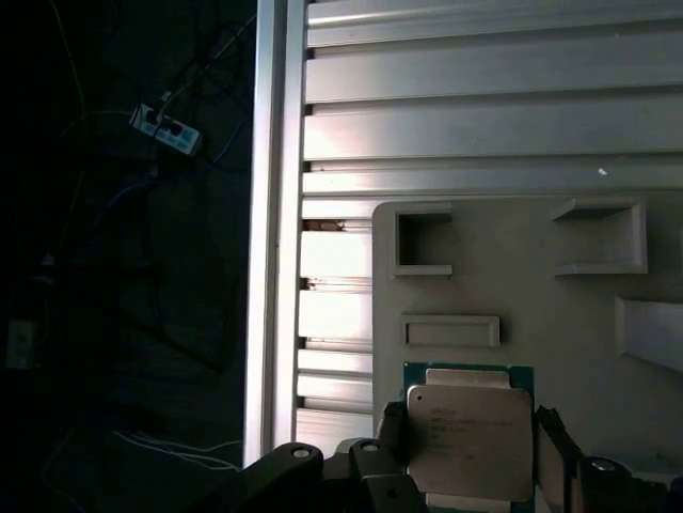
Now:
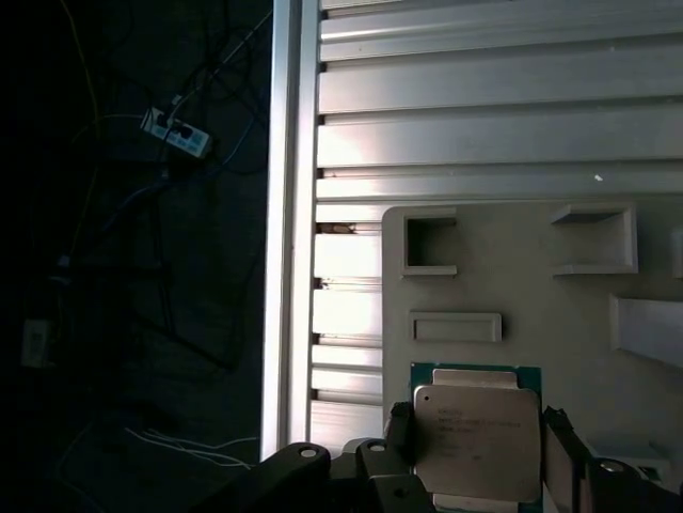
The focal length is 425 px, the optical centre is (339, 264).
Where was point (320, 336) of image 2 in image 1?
[307, 339]
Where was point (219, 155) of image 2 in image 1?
[209, 152]
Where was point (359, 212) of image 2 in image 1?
[348, 208]
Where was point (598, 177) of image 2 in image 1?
[602, 171]
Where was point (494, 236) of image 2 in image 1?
[492, 234]
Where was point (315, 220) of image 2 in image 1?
[301, 217]
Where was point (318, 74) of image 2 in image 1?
[305, 61]
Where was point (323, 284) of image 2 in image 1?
[310, 285]
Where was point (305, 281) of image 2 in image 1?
[291, 281]
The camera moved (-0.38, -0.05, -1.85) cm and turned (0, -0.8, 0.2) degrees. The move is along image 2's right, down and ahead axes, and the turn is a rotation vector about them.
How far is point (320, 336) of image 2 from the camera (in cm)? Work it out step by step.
Same point in image 1: (307, 339)
Lens distortion: small
Without the rotation = (307, 339) rotated by (0, 0.8, -0.2) degrees = (313, 339)
Parallax in x = 313 − 320 = -7 px, too small to triangulate
Depth ≈ 30.2 cm
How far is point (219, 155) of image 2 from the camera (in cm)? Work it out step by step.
Same point in image 1: (209, 152)
Lens distortion: small
Without the rotation = (209, 152) rotated by (0, 0.8, -0.2) degrees = (215, 153)
Parallax in x = 215 − 219 = -4 px, too small to triangulate
Depth ≈ 123.1 cm
